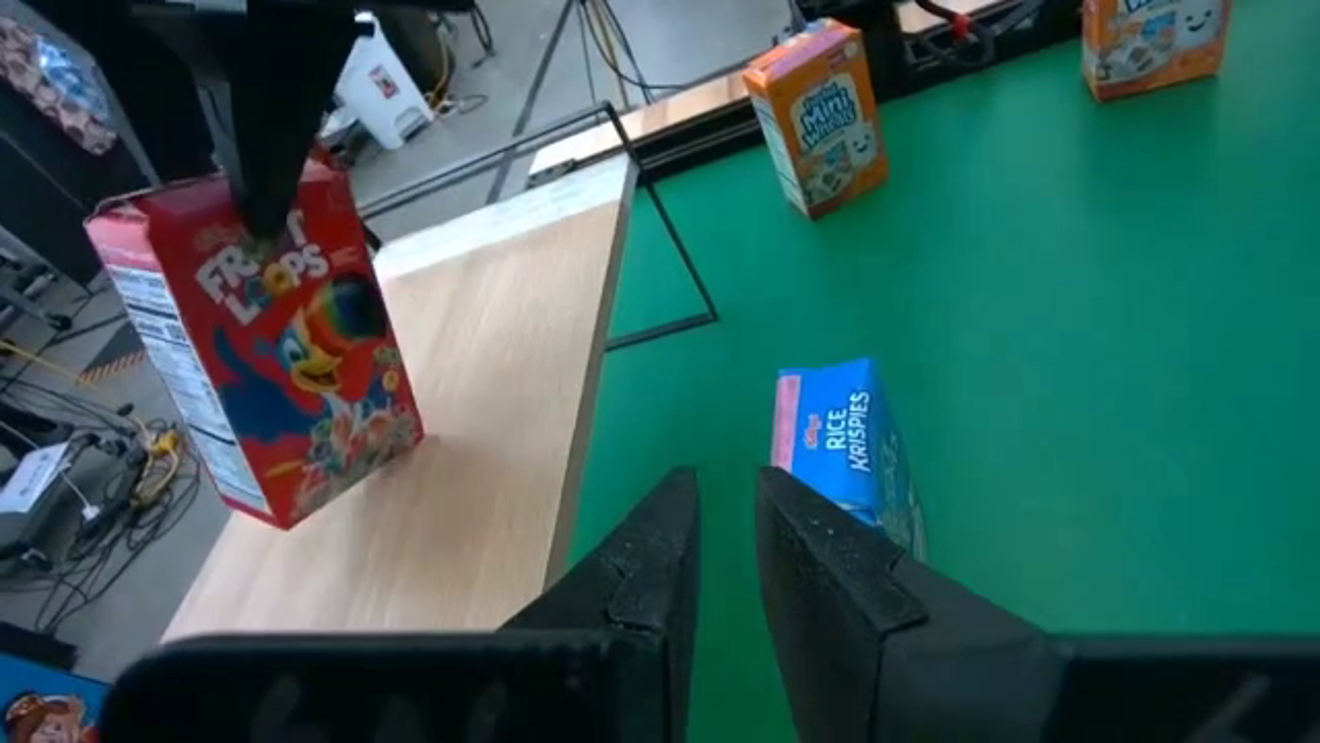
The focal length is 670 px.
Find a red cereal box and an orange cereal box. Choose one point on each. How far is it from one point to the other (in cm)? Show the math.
Red cereal box: at (258, 316), depth ≈ 23.1 cm
Orange cereal box: at (809, 79), depth ≈ 45.0 cm
Gap in the image plane ≈ 29.9 cm
Depth gap = 45.0 - 23.1 = 21.9 cm
Total distance = sqrt(gap in the image plane^2 + depth gap^2) = sqrt(29.9^2 + 21.9^2) = 37.1 cm
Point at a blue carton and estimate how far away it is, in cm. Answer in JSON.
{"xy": [836, 444], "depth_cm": 23.6}
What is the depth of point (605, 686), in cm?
3.6
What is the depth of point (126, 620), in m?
2.010
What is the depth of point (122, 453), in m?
2.671
